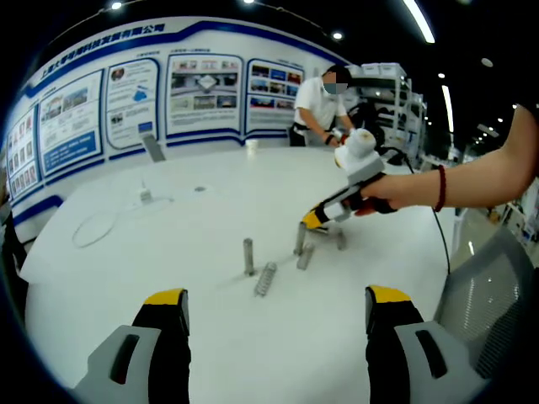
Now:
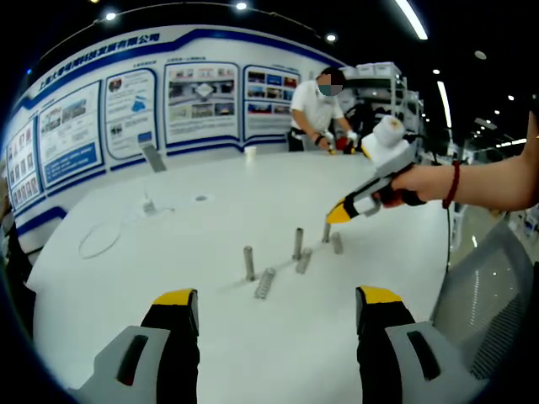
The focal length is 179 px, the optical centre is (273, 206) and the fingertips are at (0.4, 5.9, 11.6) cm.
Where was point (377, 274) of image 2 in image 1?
[381, 273]
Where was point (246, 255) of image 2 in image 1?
[245, 248]
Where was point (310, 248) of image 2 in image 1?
[312, 243]
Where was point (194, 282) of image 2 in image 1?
[191, 278]
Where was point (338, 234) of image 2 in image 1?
[341, 230]
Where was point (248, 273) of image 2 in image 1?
[247, 268]
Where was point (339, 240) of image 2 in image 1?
[342, 236]
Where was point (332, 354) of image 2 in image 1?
[333, 351]
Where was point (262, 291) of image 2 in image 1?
[263, 287]
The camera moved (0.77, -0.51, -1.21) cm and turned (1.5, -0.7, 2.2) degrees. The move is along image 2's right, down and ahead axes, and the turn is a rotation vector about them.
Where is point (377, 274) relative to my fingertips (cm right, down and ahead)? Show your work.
In image 1: (381, 273)
Lens distortion: too large to triangulate
Depth ≈ 24.3 cm
Right of the camera ≈ 17.1 cm
Down from the camera ≈ 11.3 cm
From the fingertips = (right, down, depth) − fingertips = (17.1, 11.3, 24.3) − (0.4, 5.9, 11.6) = (16.7, 5.4, 12.7) cm
Between the fingers? no
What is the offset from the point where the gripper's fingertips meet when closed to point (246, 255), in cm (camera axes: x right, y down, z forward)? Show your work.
In image 1: (245, 248)
Lens distortion: small
Without the rotation = (245, 248) rotated by (-1.5, 0.7, -2.2) degrees = (249, 254)
Parallax in x = 249 − 246 = 3 px, too small to triangulate
Depth ≈ 22.6 cm
Right of the camera ≈ -3.6 cm
Down from the camera ≈ 6.4 cm
From the fingertips = (right, down, depth) − fingertips = (-3.6, 6.4, 22.6) − (0.4, 5.9, 11.6) = (-4.0, 0.5, 11.0) cm
Between the fingers? no
